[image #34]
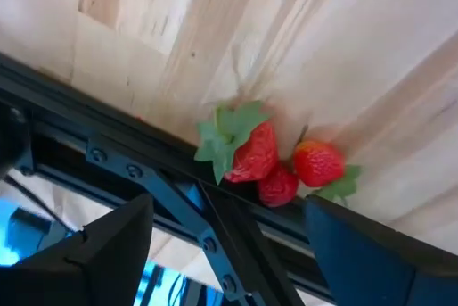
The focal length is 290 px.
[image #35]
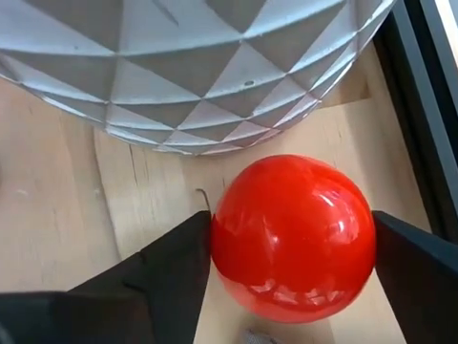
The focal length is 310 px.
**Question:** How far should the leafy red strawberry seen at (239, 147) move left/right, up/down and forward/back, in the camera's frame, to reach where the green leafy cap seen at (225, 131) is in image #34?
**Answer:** 6 mm left, 8 mm up and 4 mm forward.

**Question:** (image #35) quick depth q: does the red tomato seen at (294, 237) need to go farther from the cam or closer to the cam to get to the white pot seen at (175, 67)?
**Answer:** Closer.

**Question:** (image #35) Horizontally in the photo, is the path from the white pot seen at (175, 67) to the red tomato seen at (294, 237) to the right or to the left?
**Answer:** Right.

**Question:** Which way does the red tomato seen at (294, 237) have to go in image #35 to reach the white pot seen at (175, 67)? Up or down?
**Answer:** Up.

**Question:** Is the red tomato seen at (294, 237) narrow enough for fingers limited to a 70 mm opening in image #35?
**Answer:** Yes.

